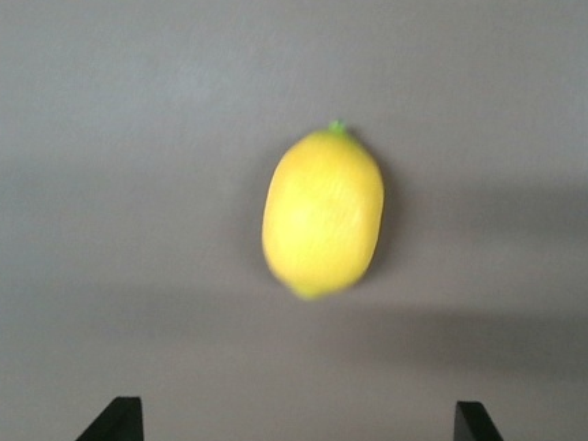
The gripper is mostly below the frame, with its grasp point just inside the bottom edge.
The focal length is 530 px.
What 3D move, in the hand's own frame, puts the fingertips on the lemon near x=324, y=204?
right by 6 millimeters, up by 65 millimeters, forward by 104 millimeters
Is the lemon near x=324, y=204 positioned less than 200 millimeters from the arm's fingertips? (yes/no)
yes
